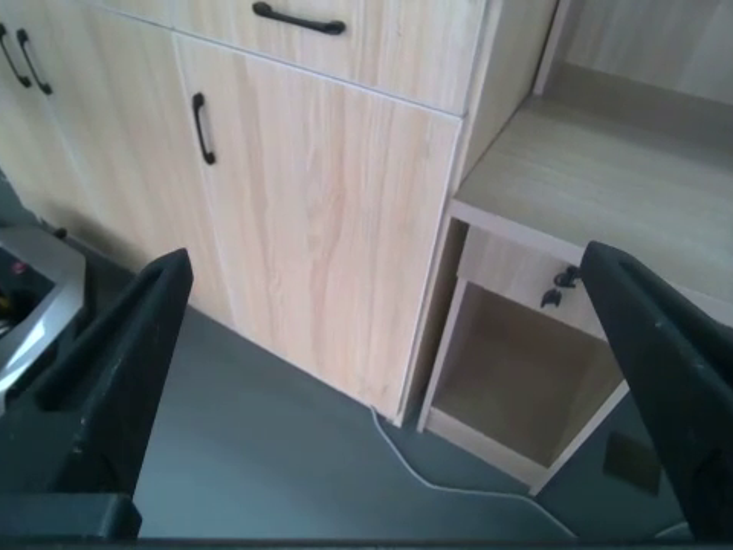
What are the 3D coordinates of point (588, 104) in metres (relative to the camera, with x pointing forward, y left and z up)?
(0.768, -0.327, 0.251)

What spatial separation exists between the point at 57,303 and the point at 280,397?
0.512 m

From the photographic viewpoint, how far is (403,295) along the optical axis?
770mm

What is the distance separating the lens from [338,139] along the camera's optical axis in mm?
636

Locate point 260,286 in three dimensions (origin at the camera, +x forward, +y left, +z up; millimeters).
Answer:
(953, 204, -23)

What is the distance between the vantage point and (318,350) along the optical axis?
1005 mm

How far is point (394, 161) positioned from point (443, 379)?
509mm

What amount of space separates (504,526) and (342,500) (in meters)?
0.321

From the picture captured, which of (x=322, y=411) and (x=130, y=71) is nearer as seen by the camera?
(x=130, y=71)

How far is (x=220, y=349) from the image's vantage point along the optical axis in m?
1.204

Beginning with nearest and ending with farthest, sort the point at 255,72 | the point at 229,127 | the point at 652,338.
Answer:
1. the point at 652,338
2. the point at 255,72
3. the point at 229,127

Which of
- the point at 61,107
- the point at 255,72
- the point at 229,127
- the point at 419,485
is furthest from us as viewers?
the point at 419,485

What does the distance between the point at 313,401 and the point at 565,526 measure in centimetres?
56.4

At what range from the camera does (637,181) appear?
66.1cm

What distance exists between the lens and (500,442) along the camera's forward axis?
0.984m

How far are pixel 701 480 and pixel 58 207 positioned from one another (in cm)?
139.1

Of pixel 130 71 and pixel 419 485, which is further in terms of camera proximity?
pixel 419 485

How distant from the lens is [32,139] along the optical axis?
1.038m

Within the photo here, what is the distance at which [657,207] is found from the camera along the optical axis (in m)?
0.630

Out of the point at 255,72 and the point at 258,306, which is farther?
the point at 258,306

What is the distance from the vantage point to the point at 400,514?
39.35 inches

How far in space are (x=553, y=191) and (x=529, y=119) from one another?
15.2 centimetres

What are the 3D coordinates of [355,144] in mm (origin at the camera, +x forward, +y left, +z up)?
(629, 15, 161)
